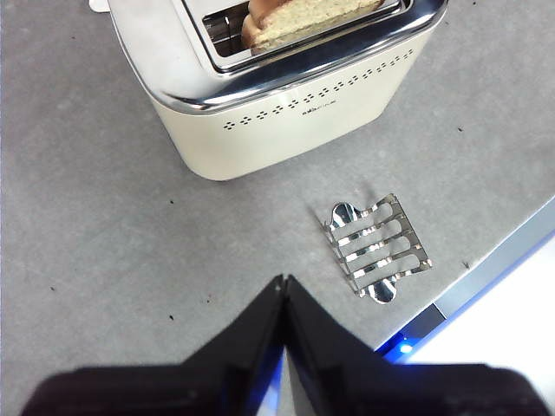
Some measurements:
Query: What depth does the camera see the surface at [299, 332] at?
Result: roughly 3.6 inches
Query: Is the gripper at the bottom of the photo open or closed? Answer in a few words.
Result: It looks closed
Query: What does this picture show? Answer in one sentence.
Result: A robot gripper is seen from above a grey surface holding a cream toaster with bread in its slot and a small shiny metal rack.
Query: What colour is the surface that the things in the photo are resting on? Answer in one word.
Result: Grey
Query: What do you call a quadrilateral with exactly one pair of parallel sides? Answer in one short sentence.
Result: It is called a trapezoid, or a trapezium in British English.
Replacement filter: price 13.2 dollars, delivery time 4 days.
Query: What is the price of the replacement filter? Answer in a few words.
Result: 13.2 dollars
